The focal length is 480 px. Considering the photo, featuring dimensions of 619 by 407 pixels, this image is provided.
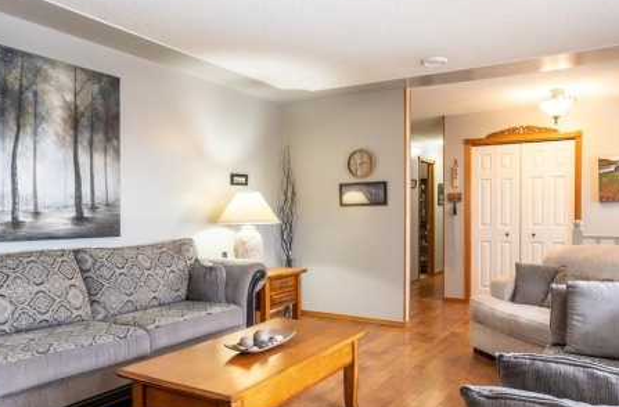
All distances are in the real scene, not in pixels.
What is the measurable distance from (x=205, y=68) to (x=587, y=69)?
3305 millimetres

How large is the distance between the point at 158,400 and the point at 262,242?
263 cm

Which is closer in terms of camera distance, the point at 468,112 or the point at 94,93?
the point at 94,93

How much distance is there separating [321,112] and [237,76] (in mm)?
1127

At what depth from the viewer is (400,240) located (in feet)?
15.7

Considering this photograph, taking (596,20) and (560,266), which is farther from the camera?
(560,266)

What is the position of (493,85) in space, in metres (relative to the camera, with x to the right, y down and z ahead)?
(1.80, -1.14, 4.52)

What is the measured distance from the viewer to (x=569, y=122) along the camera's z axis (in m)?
5.24

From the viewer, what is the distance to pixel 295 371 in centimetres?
220

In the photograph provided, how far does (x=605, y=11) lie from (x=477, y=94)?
222cm

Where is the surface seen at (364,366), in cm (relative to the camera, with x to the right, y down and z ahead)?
(43, 121, 353)

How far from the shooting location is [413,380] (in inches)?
126

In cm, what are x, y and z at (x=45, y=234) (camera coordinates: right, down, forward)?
(-173, 21, 333)

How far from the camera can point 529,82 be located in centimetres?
441

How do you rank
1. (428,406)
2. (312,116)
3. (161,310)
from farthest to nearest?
(312,116) > (161,310) > (428,406)

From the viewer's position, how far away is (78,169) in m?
3.52

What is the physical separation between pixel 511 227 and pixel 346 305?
7.32ft

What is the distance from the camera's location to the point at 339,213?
5152 mm

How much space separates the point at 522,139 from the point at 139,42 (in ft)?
13.9

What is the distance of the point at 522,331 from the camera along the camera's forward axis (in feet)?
10.2

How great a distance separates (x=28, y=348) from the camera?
94.6 inches

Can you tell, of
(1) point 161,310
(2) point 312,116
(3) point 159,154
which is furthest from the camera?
(2) point 312,116

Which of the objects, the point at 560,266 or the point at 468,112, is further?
the point at 468,112
